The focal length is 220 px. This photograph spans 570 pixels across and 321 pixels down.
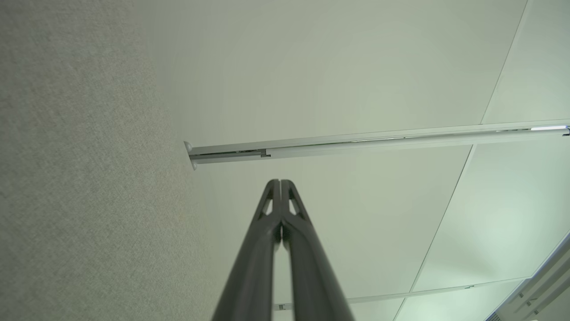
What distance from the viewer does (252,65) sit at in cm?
62.1

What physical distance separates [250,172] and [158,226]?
0.545 metres

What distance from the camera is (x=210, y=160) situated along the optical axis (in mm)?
766

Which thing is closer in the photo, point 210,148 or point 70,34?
point 70,34

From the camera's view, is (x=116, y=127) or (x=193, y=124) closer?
(x=116, y=127)

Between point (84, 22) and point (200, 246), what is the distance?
344mm

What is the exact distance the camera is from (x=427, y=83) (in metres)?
0.703

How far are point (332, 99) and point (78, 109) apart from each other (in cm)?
64.5

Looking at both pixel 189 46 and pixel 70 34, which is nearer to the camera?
pixel 70 34

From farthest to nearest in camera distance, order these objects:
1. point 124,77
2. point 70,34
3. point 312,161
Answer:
point 312,161 > point 124,77 > point 70,34

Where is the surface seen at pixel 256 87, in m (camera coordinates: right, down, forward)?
(-0.090, -0.249, 0.654)

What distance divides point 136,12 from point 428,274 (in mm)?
1602

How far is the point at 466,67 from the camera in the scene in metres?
0.688

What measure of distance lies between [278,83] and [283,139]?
0.608ft

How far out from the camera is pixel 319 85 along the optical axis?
0.671 meters

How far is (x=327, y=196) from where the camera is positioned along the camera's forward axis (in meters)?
0.892

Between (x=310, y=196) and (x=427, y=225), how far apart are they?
2.067 feet

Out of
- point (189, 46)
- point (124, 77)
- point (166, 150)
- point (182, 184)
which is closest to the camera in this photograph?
point (124, 77)

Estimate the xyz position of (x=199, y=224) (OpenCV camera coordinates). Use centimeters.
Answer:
(-16.4, 10.2, 40.7)

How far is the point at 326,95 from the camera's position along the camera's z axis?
69.0cm

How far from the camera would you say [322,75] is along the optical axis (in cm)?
65.6

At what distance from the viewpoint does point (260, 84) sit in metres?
0.651

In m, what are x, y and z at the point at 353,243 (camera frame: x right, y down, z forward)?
(0.329, 0.357, 1.052)
